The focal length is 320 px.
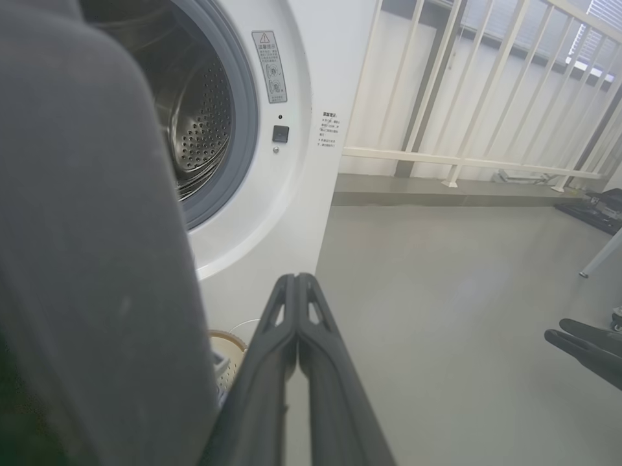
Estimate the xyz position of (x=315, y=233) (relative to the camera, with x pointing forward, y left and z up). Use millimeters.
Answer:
(518, -6, 0)

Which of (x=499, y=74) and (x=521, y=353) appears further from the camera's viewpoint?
(x=499, y=74)

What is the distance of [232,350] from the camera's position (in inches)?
20.20

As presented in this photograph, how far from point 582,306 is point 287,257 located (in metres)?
1.082

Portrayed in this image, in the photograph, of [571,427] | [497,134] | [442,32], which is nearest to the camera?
[571,427]

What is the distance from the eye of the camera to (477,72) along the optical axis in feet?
4.663

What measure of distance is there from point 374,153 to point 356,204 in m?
0.271

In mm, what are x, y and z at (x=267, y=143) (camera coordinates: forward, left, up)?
(427, 58, 120)

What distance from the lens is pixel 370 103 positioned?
1.414 m

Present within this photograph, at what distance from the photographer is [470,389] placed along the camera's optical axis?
685 mm

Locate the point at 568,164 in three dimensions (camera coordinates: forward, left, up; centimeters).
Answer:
(200.4, -160.5, 42.7)

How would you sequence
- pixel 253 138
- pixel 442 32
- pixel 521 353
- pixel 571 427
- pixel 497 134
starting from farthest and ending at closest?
1. pixel 497 134
2. pixel 442 32
3. pixel 521 353
4. pixel 571 427
5. pixel 253 138

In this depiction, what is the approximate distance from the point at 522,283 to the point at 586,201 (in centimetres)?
137.9

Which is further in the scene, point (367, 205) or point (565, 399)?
point (367, 205)

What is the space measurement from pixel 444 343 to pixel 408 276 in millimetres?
271

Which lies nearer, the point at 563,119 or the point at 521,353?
the point at 521,353

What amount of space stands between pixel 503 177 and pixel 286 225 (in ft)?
6.013

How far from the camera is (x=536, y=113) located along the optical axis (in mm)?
1667

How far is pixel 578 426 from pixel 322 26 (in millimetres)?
871

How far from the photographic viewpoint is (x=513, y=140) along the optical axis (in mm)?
1714

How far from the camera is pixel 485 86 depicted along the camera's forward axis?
1434 mm

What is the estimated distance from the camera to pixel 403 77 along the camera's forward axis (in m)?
1.384

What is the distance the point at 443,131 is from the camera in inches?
61.73
